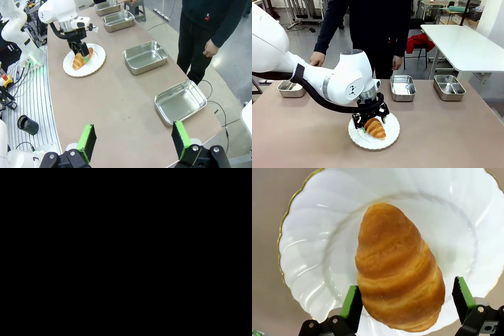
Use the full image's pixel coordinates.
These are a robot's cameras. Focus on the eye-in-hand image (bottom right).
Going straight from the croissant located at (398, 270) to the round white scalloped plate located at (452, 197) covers 65mm.
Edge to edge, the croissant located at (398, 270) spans 60mm.
